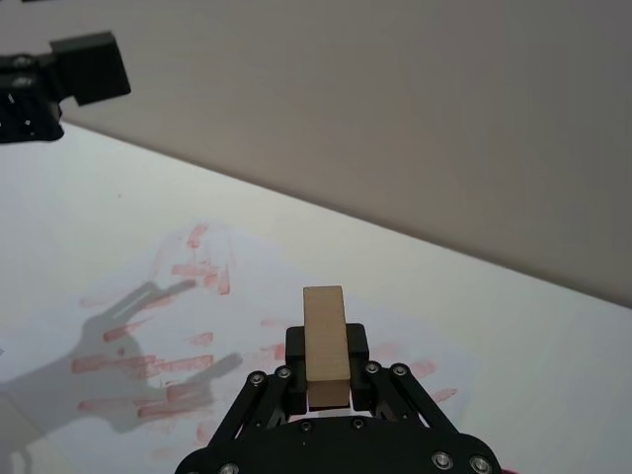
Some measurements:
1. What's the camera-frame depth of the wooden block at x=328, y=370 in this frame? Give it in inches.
~6.2 inches
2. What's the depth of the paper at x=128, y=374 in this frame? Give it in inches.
~10.5 inches
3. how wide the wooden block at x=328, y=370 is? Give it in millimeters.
~17 millimeters
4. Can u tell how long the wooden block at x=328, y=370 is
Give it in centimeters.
~5.1 centimeters
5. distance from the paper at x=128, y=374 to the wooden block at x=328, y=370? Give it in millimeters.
~177 millimeters
